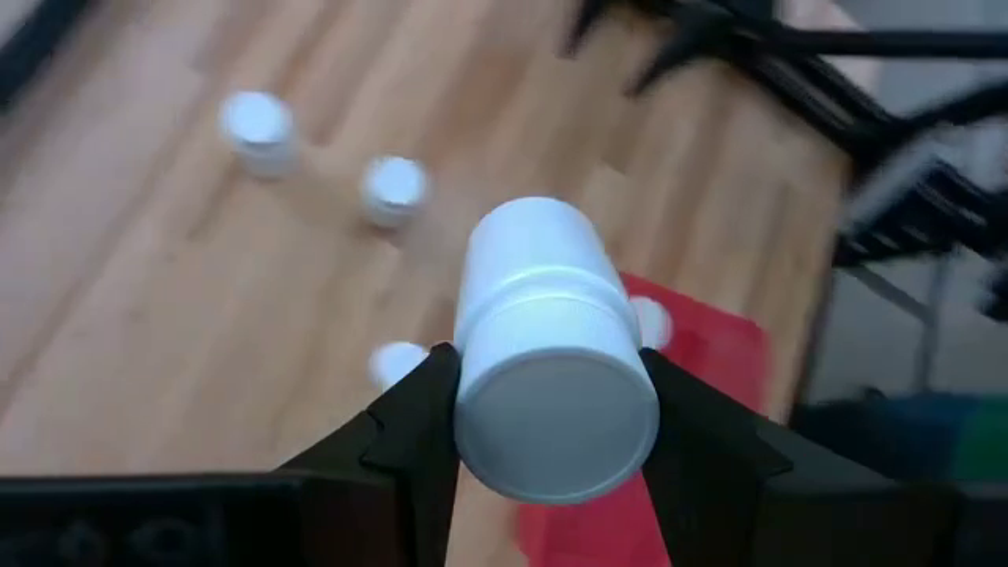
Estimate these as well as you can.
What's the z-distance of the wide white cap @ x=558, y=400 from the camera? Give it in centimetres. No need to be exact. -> 8 cm
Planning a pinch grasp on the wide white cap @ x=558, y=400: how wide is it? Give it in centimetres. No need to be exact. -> 3 cm
